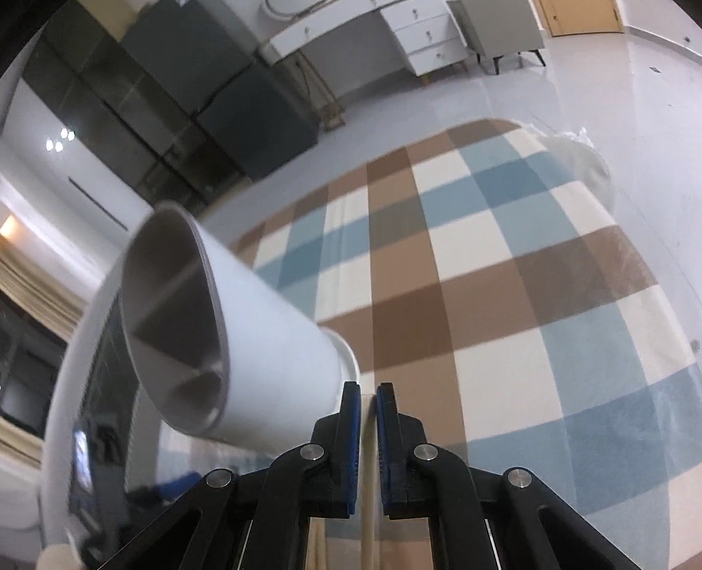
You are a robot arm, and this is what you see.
The camera is separated from the holder at pixel (223, 336) by 12.8 cm.
In this image, the depth of the chopstick at pixel (369, 523) is roughly 10.0 cm.
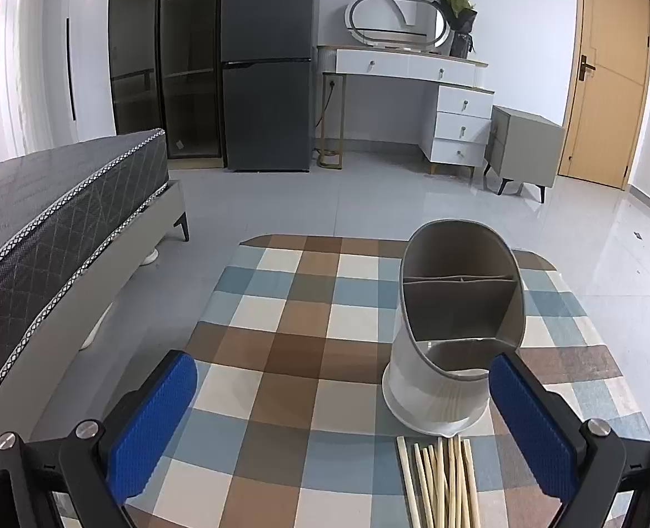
The camera is separated from the checked tablecloth at pixel (304, 326) by 42.5 cm.
In this image, the depth of the white dressing table at pixel (460, 100) is roughly 163.9 cm.
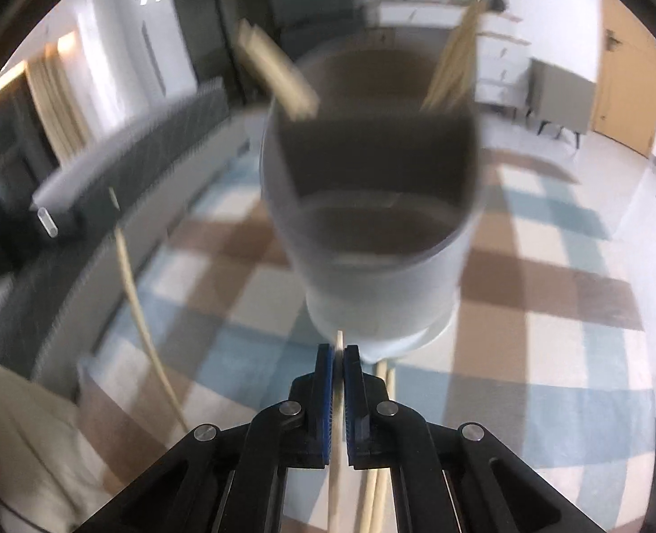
The camera is separated from the spot at (205, 92) by 81.4 cm.
In this image, the depth of the rug at pixel (556, 329) is roughly 17.2 cm.
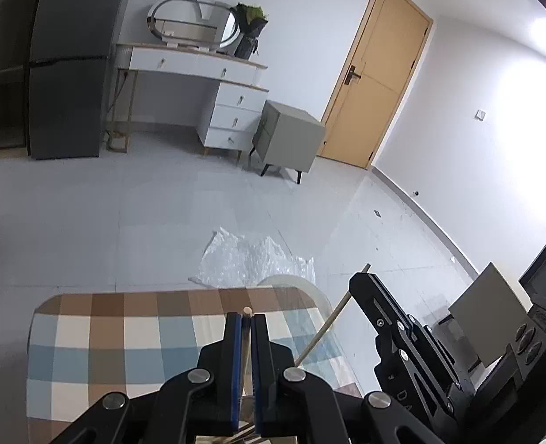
The camera is separated from the checked tablecloth at pixel (104, 353) by 33.3 cm.
In this image, the depth of the spot at (247, 113) is roughly 174.0 cm.
